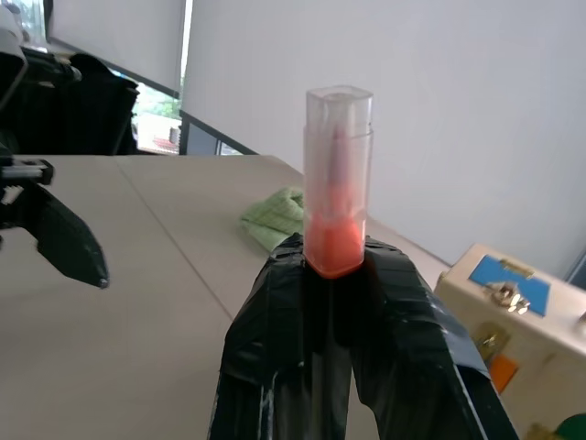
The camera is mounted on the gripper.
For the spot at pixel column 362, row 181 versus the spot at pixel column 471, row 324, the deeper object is the spot at pixel column 471, row 324.
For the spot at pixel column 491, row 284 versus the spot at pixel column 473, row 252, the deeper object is the spot at pixel column 473, row 252.
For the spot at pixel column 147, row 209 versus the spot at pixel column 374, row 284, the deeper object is the spot at pixel column 147, row 209.
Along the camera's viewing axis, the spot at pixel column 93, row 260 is seven inches out.
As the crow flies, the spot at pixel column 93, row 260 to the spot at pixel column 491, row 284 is eleven inches.
